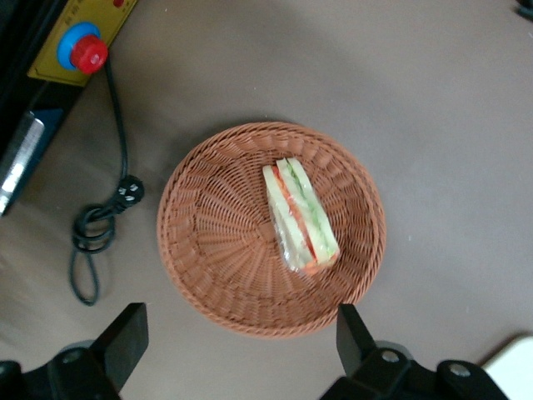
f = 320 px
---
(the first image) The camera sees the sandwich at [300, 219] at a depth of 361 mm.
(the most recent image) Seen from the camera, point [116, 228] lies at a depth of 479 mm.
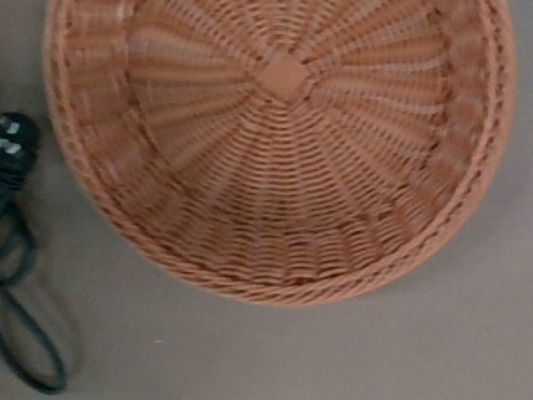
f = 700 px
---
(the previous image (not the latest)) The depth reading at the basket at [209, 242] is 465 mm.
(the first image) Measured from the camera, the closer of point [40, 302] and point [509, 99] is point [509, 99].
